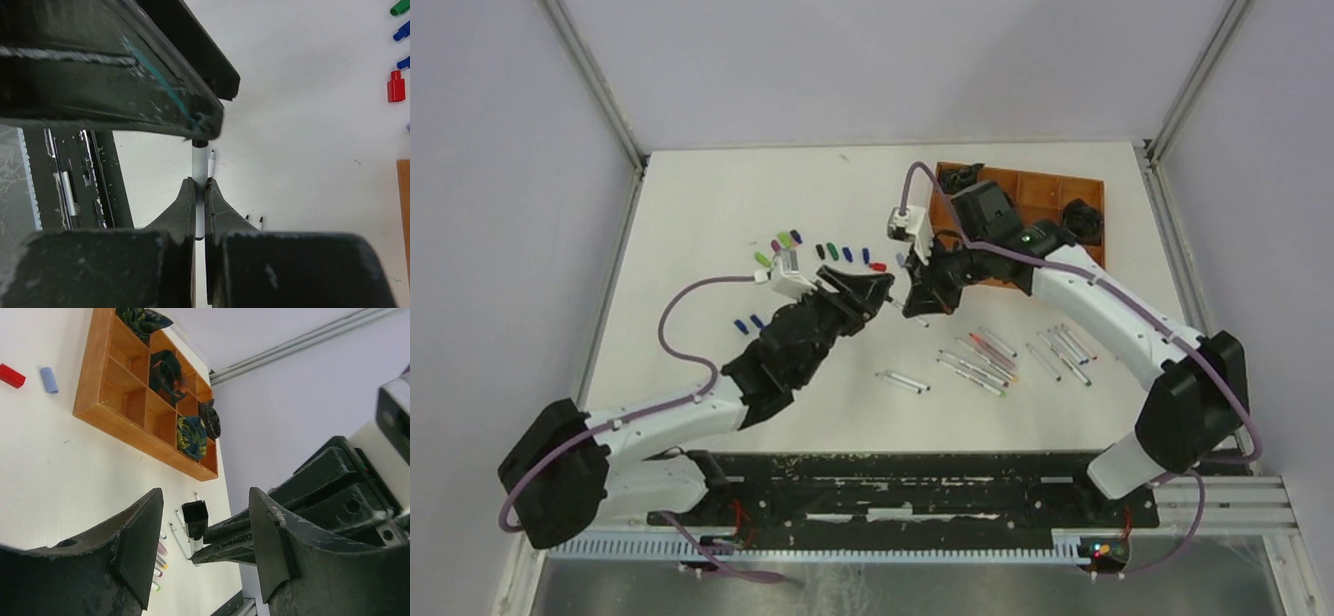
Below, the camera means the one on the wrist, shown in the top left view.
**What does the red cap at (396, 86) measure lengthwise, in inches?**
1.4 inches

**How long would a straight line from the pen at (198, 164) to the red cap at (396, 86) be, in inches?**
10.7 inches

